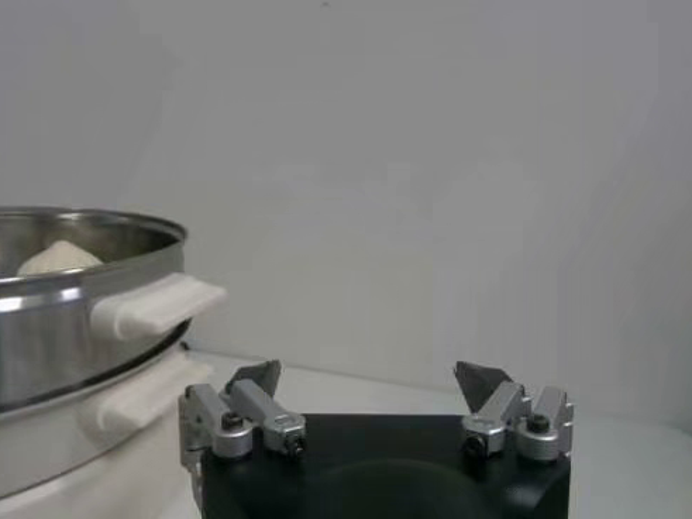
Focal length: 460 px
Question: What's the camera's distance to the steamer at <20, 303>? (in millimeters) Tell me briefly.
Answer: 240mm, roughly.

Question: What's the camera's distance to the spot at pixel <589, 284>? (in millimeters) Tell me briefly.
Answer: 535mm, roughly.

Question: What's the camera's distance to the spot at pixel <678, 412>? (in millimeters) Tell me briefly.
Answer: 543mm, roughly.

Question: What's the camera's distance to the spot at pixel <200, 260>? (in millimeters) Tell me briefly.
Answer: 644mm, roughly.

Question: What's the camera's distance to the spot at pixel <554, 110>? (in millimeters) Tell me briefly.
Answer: 504mm, roughly.

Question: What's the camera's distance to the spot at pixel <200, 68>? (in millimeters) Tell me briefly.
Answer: 590mm, roughly.

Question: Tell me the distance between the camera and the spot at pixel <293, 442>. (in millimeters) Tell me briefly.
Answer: 144mm or so.

